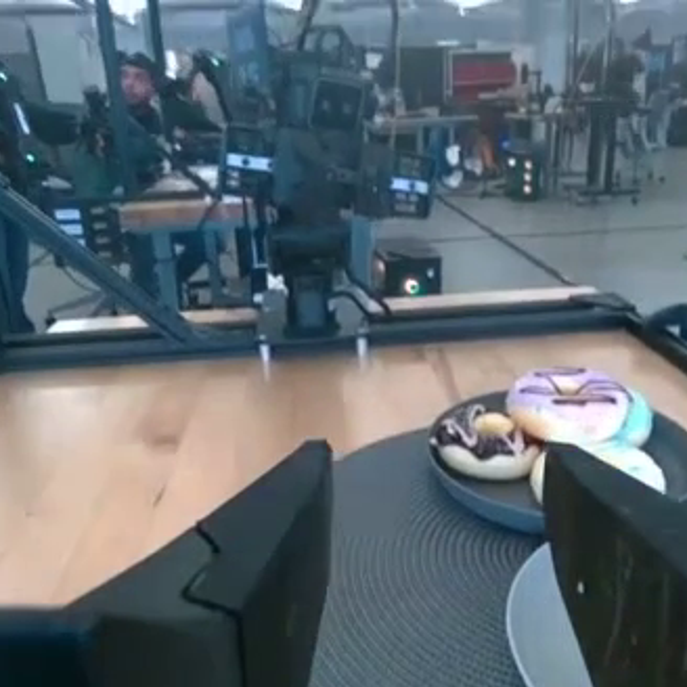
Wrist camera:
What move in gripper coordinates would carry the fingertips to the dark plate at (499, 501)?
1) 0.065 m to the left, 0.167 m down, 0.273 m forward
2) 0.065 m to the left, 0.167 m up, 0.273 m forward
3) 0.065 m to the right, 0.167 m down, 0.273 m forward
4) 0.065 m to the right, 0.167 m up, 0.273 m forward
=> 3
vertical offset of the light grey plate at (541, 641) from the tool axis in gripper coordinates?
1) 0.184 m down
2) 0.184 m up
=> 1
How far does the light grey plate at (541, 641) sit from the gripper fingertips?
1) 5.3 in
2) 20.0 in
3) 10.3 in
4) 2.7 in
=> 3
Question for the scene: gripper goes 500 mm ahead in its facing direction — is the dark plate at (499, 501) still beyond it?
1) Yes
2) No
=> 2
